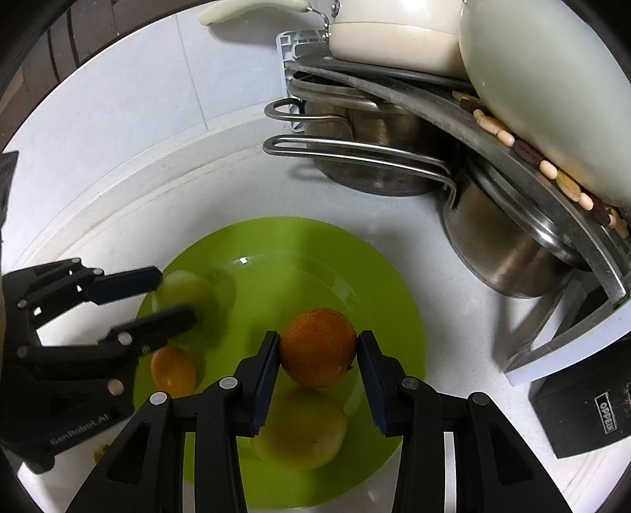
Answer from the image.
Input: Quick check: width of the orange @ (318, 347) (cm)? Return JSON.
Output: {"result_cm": 3.5}
Input: what is distance between the yellow-green fruit @ (300, 430) and the orange @ (318, 347)
I need it in cm. Return JSON.
Output: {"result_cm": 4.1}
Input: Could you work out the distance between the green apple @ (185, 292) and the lime-green plate @ (300, 245) (cm)? Return JSON.
Output: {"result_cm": 9.7}
Input: If I'm looking through this camera, how far away is the orange @ (318, 347) (cm)? Return JSON.
Output: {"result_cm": 10.2}
